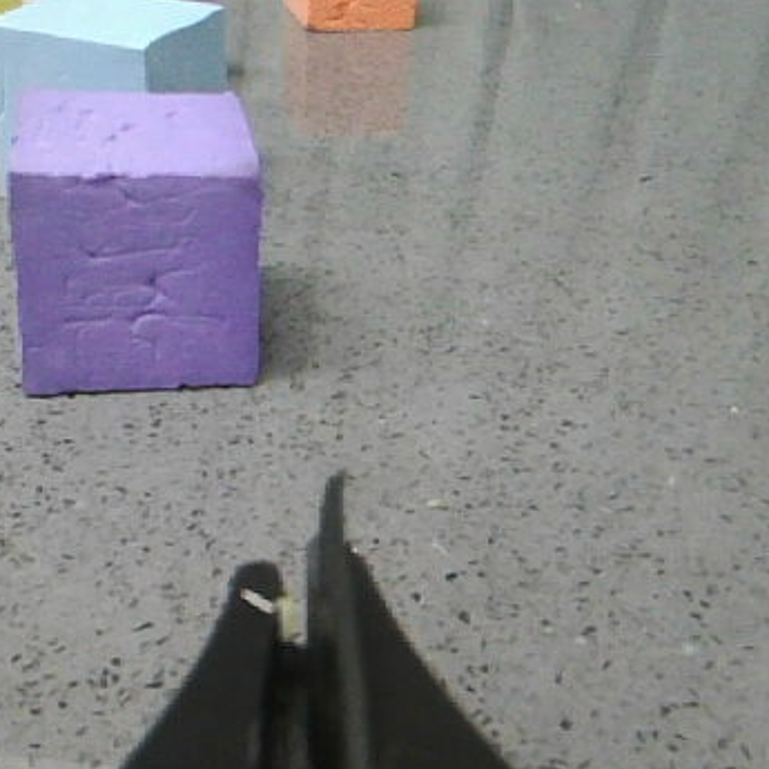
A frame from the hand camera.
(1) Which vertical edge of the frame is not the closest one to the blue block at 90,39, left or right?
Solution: right
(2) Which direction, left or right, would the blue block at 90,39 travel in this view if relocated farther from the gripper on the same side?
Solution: left
